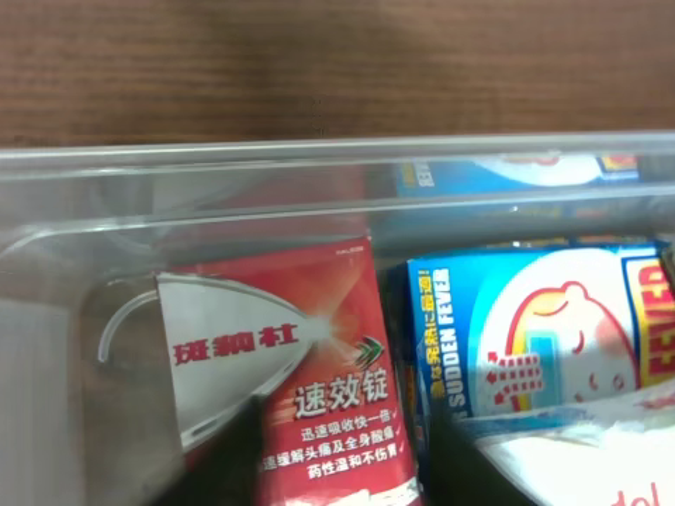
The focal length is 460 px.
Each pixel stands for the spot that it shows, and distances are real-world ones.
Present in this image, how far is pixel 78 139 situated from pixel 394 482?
164 millimetres

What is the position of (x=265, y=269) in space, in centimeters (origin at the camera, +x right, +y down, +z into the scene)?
(-2.2, 0.5, 14.1)

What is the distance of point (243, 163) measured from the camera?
0.090 m

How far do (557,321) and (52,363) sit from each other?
18.0cm

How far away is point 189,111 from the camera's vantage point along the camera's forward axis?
0.182m

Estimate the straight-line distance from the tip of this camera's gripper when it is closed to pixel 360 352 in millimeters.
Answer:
47

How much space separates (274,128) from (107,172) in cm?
11.5

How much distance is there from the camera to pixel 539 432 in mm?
132

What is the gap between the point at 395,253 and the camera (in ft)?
0.587

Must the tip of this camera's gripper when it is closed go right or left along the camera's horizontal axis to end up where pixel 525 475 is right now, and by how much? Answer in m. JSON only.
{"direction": "right", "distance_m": 0.054}

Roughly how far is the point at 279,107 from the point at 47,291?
11.3 centimetres

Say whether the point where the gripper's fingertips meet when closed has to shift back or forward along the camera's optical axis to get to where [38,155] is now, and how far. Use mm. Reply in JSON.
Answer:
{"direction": "back", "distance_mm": 19}

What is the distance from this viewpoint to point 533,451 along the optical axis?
0.126 meters

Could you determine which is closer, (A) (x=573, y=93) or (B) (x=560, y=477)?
(B) (x=560, y=477)

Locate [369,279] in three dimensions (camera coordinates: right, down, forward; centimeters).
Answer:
(1.0, 0.8, 14.7)

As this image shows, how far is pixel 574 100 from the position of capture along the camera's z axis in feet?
0.756

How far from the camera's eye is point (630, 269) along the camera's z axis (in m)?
0.176

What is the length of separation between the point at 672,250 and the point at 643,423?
7.7 cm

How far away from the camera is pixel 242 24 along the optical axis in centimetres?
19.4

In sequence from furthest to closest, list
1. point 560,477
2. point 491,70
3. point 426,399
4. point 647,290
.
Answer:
point 491,70 > point 647,290 > point 426,399 > point 560,477

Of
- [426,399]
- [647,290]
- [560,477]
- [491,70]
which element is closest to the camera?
[560,477]

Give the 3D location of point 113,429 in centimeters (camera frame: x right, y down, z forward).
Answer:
(-7.8, 6.1, 15.7)

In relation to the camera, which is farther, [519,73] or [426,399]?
[519,73]

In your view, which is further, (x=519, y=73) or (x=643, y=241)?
(x=519, y=73)

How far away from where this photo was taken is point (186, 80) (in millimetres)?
184

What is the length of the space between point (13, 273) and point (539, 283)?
7.42 inches

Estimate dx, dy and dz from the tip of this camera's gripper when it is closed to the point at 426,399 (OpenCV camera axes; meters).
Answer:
(0.032, 0.016, 0.059)
